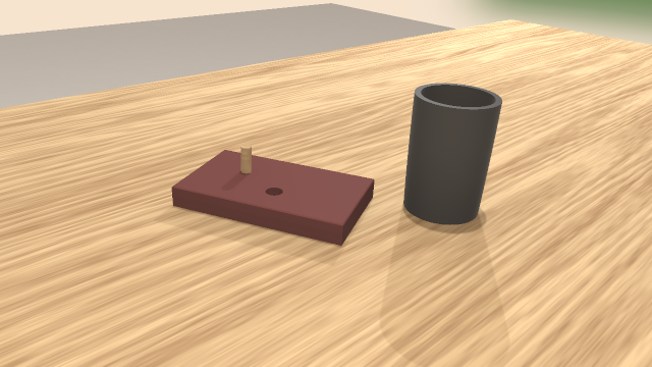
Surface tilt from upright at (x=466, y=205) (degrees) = 2
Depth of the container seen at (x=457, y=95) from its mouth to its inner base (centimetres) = 4.9
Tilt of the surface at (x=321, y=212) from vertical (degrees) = 90
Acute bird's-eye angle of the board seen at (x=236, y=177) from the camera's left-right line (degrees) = 20
